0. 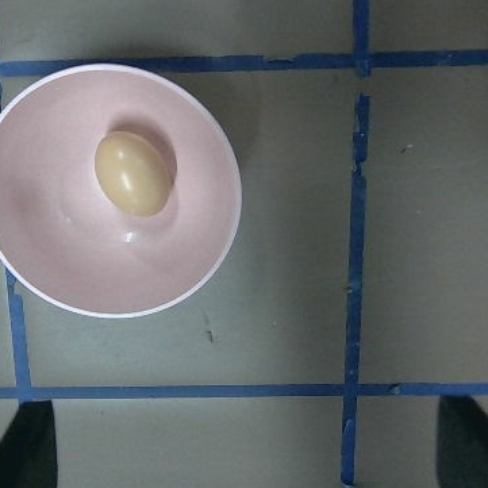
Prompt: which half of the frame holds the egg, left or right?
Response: left

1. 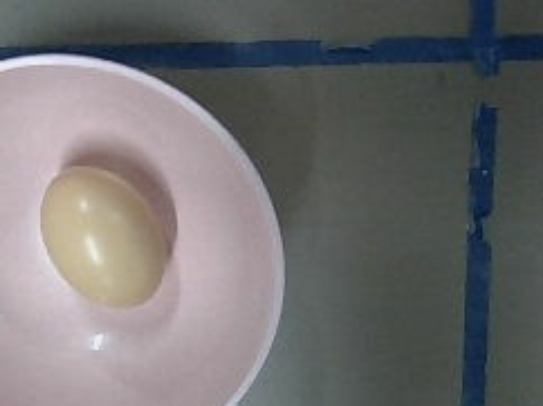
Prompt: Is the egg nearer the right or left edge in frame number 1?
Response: left

